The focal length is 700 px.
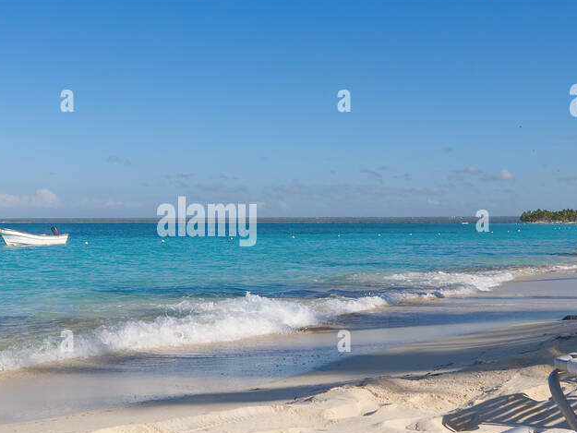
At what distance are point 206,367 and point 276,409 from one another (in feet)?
10.2

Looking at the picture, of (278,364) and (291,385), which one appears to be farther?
(278,364)

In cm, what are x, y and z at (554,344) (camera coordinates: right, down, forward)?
(275, 136, 762)

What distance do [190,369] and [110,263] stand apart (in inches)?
763

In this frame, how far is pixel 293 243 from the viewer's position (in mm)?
46807

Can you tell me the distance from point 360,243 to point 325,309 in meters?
33.1

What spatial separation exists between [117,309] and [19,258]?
710 inches

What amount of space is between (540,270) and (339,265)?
6828mm

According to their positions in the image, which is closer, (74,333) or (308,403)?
(308,403)

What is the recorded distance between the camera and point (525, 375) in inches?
231

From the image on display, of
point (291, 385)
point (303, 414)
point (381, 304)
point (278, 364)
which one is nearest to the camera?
point (303, 414)

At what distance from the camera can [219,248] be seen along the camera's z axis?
39.7 meters

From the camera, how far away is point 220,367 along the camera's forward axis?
7.88 meters

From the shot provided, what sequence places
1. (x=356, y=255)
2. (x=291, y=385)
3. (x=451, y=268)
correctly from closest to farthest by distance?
(x=291, y=385) → (x=451, y=268) → (x=356, y=255)

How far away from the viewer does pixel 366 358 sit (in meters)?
8.22

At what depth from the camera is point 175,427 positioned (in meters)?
4.55

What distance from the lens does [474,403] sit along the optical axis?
4.94 meters

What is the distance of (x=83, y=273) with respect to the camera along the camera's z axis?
844 inches

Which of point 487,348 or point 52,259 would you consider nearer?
point 487,348

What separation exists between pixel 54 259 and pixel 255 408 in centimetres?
2510

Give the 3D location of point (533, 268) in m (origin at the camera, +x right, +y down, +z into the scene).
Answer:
(8.29, 1.83, 25.06)

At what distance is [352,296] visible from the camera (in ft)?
51.5

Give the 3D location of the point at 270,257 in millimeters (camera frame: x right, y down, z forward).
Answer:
(-877, 1870, 31830)
